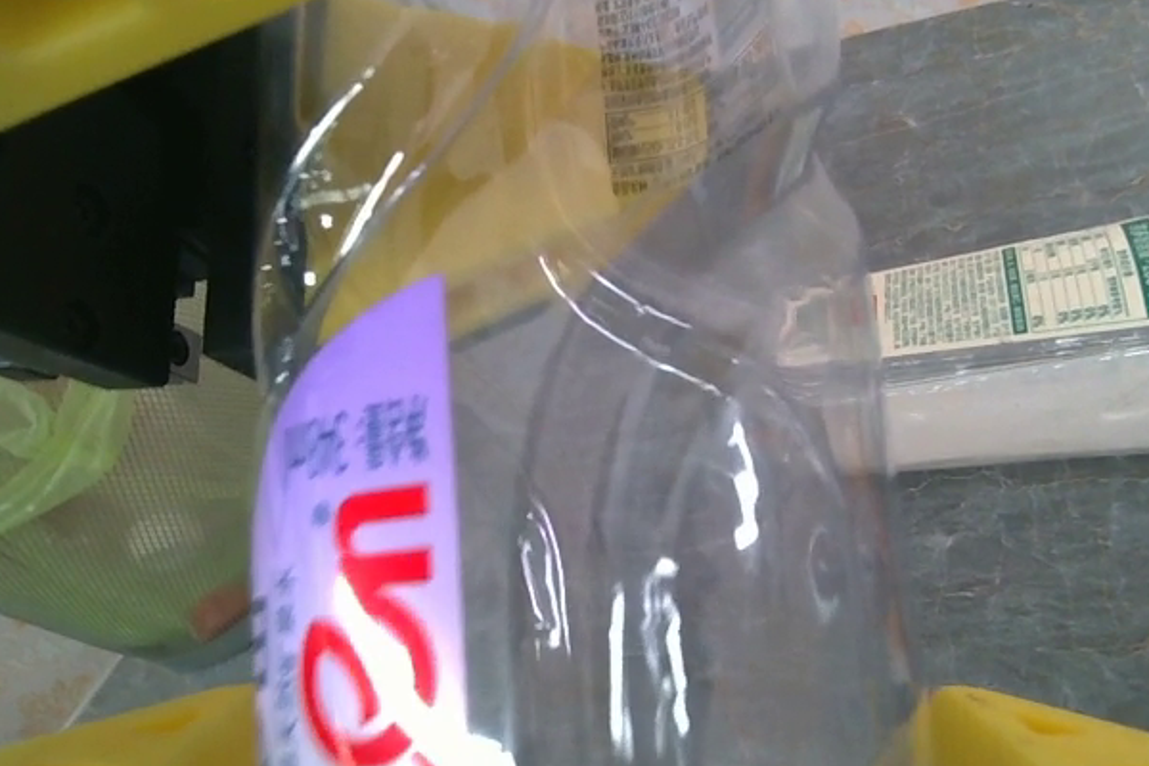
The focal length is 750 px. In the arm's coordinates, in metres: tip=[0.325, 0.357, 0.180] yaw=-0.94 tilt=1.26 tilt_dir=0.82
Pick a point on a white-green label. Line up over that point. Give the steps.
White-green label: at (1138, 272)
Where the gripper would land: below the image
Offset right in the image: about 0.114 m
Offset up in the image: about 0.134 m
Image right, in the arm's axes = (cos(yaw), sin(yaw)) = (cos(-0.94), sin(-0.94)) = (0.590, -0.808)
Image up, in the arm's axes = (-sin(yaw), cos(yaw)) = (0.808, 0.590)
Move = offset right * image right + offset up * image up = 0.114 * (0.590, -0.808) + 0.134 * (0.808, 0.590) = (0.176, -0.013) m
Goal = tip + move = (0.325, 0.357) + (0.176, -0.013) = (0.501, 0.344) m
Distance to move = sqrt(0.176^2 + (-0.013)^2) = 0.176 m
Lined up to begin with (within 0.02 m)? 0.176 >= 0.02, so no
